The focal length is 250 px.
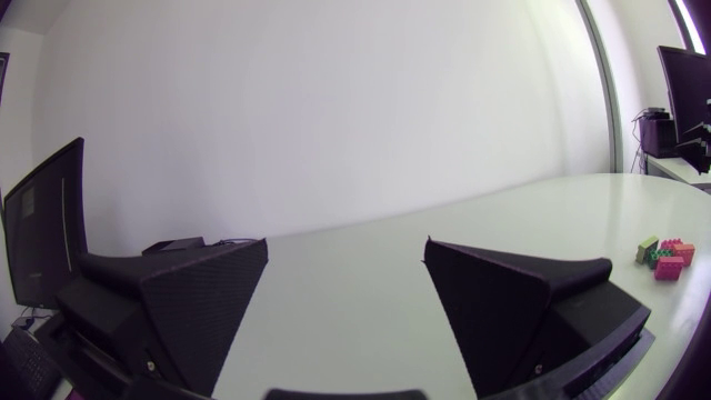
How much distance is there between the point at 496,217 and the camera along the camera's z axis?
58.5 centimetres

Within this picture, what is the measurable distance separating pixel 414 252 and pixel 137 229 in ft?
3.518

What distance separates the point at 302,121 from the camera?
2.468 ft

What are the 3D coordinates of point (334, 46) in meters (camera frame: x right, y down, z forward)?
(-0.027, -0.424, 0.717)

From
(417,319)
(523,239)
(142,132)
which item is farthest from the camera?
(142,132)

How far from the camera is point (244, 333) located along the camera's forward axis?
0.329m

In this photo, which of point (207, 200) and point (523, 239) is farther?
point (207, 200)

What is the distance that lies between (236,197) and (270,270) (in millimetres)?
326

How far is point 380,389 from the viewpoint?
0.661 feet

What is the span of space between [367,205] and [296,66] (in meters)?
0.494

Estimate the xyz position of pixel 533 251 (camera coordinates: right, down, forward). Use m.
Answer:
(0.366, 0.136, 0.371)

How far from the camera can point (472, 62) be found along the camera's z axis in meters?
0.726

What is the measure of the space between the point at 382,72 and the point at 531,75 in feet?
2.062

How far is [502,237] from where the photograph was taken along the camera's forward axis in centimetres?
47.1

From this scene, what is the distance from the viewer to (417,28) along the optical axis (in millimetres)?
708

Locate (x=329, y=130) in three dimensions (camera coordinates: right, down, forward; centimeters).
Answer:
(-4.3, -15.2, 75.8)

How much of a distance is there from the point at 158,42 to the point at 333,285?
1057 mm

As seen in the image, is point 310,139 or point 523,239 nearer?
point 523,239

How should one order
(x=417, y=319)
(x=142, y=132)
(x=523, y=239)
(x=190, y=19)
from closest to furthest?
(x=417, y=319), (x=523, y=239), (x=190, y=19), (x=142, y=132)

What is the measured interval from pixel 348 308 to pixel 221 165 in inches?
24.62

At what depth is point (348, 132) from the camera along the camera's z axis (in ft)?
2.491

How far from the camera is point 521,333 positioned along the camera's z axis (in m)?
0.044
